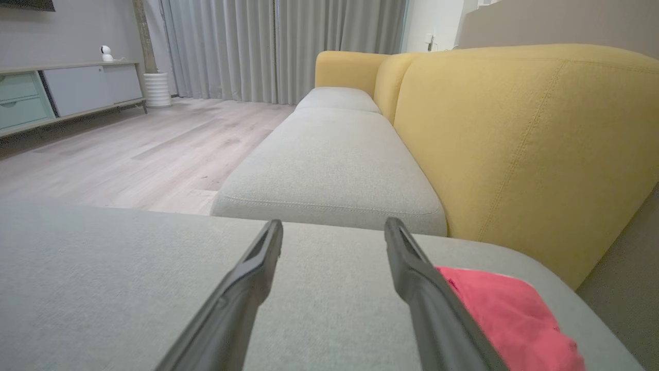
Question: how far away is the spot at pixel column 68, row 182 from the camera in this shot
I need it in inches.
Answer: 49.8 in

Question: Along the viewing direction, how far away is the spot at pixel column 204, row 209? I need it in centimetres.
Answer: 111.1 cm

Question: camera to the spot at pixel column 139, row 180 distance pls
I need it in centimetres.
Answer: 132.5 cm

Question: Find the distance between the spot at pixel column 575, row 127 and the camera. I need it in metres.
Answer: 0.386 m

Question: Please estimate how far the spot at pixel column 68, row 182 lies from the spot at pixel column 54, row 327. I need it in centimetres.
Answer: 153.1 cm

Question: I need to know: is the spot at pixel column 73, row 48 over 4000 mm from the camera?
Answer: Nope

